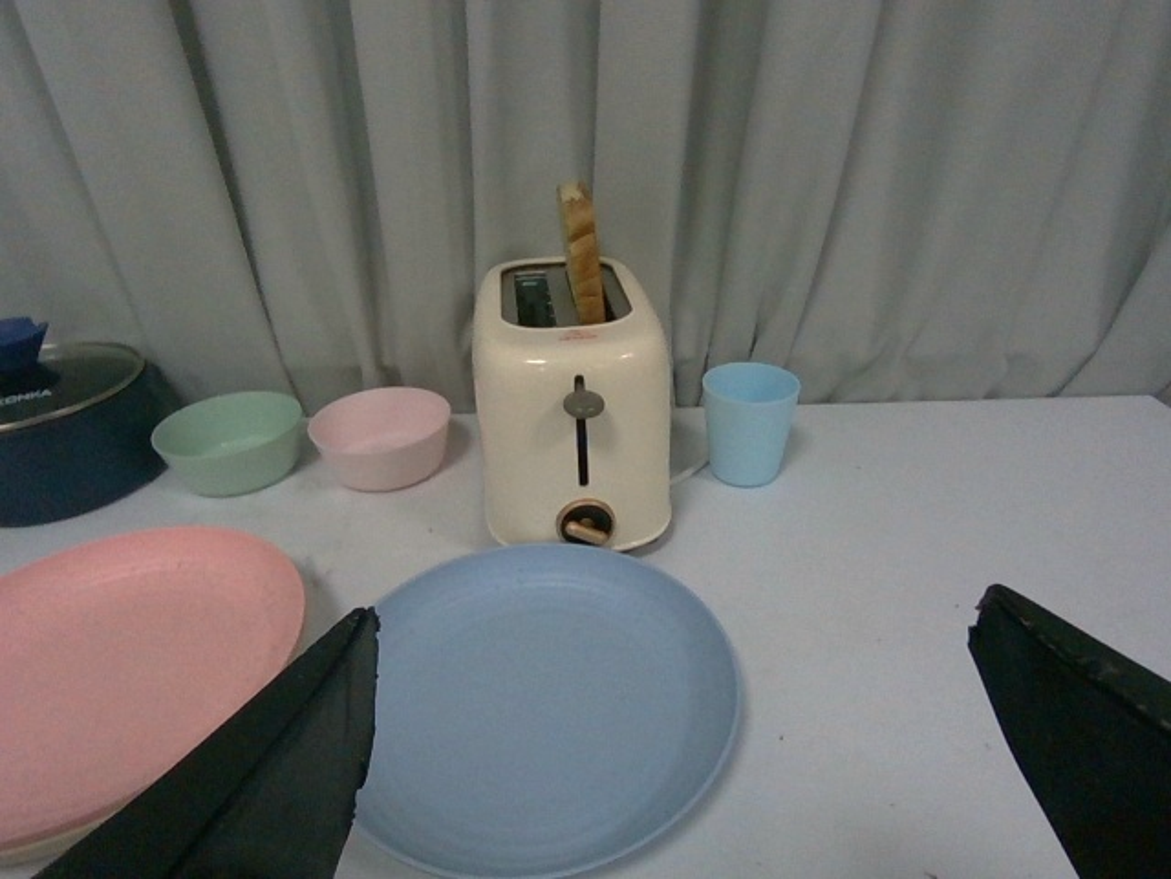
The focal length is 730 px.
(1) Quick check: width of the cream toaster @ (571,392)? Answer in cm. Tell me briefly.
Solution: The physical width of the cream toaster @ (571,392) comes out to 12.7cm.
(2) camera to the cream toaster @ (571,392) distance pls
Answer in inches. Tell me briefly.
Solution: The cream toaster @ (571,392) is at a depth of 17.7in.
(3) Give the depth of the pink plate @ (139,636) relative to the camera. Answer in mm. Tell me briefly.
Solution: In camera coordinates, the pink plate @ (139,636) has a depth of 453mm.
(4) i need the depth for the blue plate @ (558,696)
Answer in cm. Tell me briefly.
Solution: Relative to the camera, the blue plate @ (558,696) sits at a depth of 41.1cm.
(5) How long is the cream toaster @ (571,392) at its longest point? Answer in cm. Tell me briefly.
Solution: Based on the photo, the length of the cream toaster @ (571,392) is estimated at 18.1cm.
